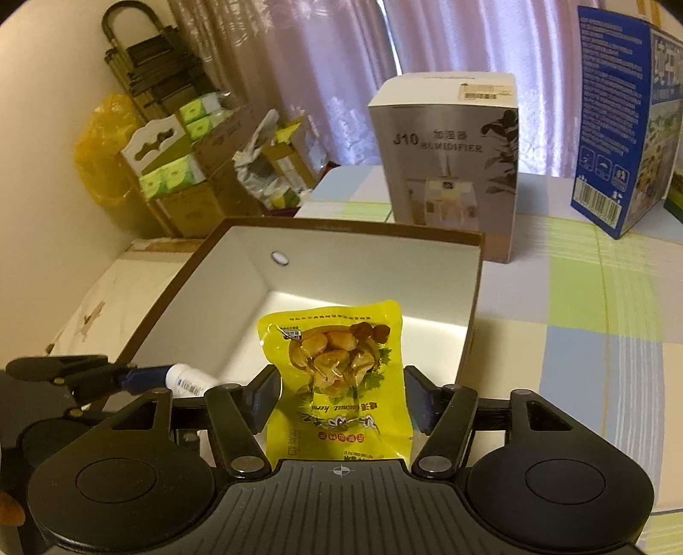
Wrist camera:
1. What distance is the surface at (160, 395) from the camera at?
7.9 cm
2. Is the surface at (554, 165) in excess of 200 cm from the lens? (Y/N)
N
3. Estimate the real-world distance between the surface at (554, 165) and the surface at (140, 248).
183.6 cm
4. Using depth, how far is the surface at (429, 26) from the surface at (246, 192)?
95.2 cm
